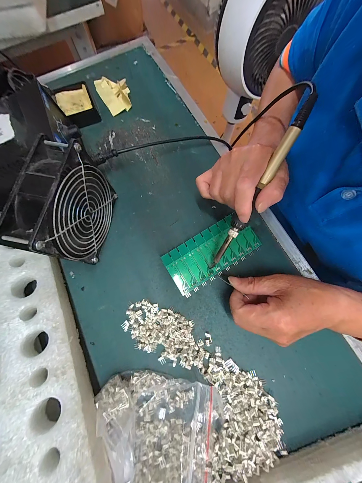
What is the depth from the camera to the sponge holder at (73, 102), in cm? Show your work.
Opposite edges: (67, 85), (85, 127)
True size across the view ≈ 8.3 cm
Size in pixels = √((85 − 67)² + (127 − 85)²) = 46 px
Focal length ≈ 180 px
Depth = focal length × true size ÷ size in pixels = 180 × 8.3 ÷ 46 = 32.5 cm
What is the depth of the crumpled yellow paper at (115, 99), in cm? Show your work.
Opposite edges: (102, 76), (117, 114)
True size across the view ≈ 7.7 cm
Size in pixels = √((117 − 102)² + (114 − 76)²) = 41 px
Depth = focal length × true size ÷ size in pixels = 180 × 7.7 ÷ 41 = 33.8 cm
